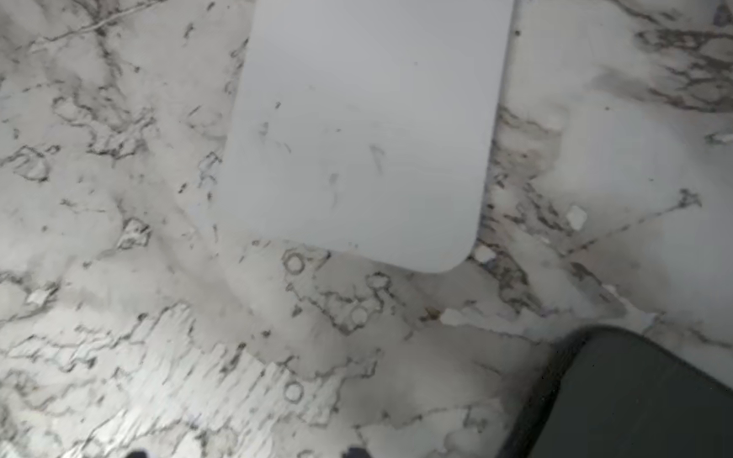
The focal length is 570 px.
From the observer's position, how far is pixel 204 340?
0.150 meters

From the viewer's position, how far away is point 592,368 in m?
0.145

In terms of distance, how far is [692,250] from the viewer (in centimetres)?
15.6

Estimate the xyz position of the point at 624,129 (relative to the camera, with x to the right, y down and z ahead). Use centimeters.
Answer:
(6.2, -2.4, 15.7)

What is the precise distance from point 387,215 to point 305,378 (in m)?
0.045

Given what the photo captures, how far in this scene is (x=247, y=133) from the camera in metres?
0.145

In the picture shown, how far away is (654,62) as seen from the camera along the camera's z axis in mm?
158

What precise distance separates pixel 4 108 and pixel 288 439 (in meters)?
0.121

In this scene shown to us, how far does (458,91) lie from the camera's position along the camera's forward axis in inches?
5.83

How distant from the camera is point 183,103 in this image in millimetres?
152

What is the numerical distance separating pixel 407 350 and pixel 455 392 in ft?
0.048

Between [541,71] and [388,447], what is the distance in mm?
98

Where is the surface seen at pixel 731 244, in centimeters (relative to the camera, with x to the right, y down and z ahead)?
(8.3, 0.2, 15.7)

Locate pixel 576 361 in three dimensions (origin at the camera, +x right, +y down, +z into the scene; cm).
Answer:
(4.5, 2.7, 14.5)

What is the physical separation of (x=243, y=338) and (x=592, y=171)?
9.7cm

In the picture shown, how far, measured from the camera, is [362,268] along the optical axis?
15.3 cm

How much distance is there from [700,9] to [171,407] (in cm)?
16.6

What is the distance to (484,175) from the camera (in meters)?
0.147
